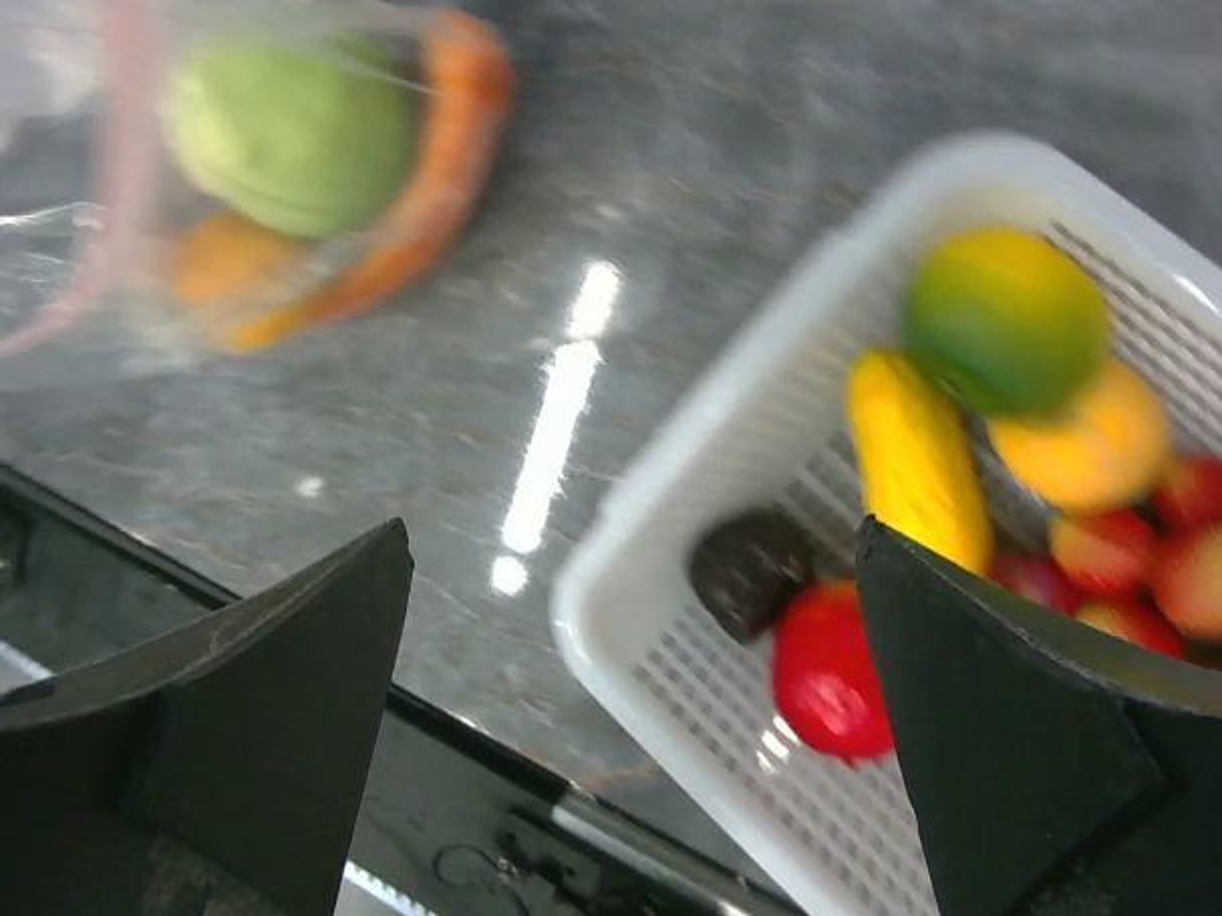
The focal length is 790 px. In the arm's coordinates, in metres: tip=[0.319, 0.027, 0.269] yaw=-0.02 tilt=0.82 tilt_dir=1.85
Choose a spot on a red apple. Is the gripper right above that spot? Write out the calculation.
Red apple: at (1108, 550)
Spot straight below the gripper: (773, 443)
Error right in the picture ≈ 0.130 m
Error up in the picture ≈ -0.037 m
Picture right, in the arm's axes = (cos(yaw), sin(yaw)) = (cos(-0.02), sin(-0.02)) = (1.000, -0.020)
Picture up, in the arm's axes = (-sin(yaw), cos(yaw)) = (0.020, 1.000)
Move = error right × picture right + error up × picture up = 0.130 × (1.000, -0.020) + (-0.037) × (0.020, 1.000) = (0.129, -0.040) m
Goal = tip + move = (0.319, 0.027) + (0.129, -0.040) = (0.448, -0.013) m
Length of the move = √(0.129² + (-0.040)²) = 0.135 m
Lined up (within 0.02 m)? 0.135 ≥ 0.02, so no
